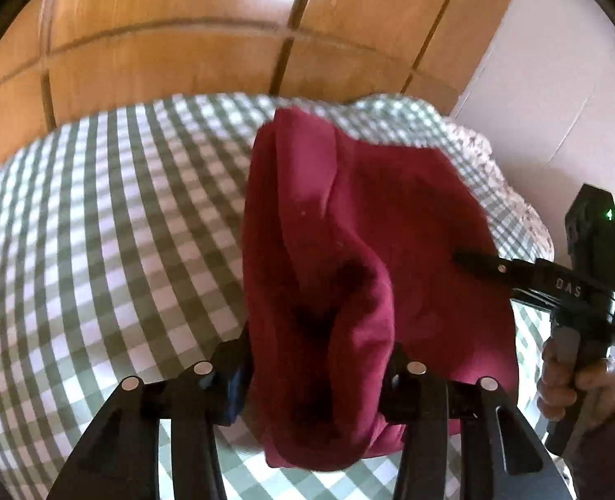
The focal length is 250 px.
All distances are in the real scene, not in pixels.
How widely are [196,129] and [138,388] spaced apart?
0.289 meters

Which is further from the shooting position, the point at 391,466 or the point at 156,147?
the point at 156,147

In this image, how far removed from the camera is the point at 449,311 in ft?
0.451

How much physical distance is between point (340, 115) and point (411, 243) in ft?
1.010

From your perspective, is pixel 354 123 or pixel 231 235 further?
pixel 354 123

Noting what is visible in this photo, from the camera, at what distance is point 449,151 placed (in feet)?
1.547

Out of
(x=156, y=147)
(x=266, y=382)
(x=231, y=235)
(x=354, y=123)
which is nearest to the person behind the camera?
(x=266, y=382)

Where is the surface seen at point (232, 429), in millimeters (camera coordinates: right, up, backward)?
(-43, -101, -113)

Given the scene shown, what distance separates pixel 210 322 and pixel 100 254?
4.18 inches

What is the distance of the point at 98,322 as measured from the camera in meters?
0.121

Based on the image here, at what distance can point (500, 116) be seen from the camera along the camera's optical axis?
2.048 feet

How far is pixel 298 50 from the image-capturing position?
1.146ft

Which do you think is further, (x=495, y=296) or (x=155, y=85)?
(x=155, y=85)

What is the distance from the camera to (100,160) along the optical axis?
19.4 centimetres

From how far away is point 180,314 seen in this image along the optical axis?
14.6 cm

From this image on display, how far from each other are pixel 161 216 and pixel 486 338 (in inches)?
10.20

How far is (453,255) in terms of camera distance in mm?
159

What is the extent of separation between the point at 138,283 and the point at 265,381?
0.123m

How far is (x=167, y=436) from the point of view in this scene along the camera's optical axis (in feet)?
0.321

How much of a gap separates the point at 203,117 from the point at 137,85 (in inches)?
5.48

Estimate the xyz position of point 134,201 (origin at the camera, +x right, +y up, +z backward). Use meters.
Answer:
(-0.153, 0.044, -0.183)

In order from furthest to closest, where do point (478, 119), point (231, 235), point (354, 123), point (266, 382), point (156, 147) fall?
point (478, 119) → point (354, 123) → point (156, 147) → point (231, 235) → point (266, 382)

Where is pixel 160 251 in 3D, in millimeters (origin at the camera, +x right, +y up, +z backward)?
(-109, 0, -166)
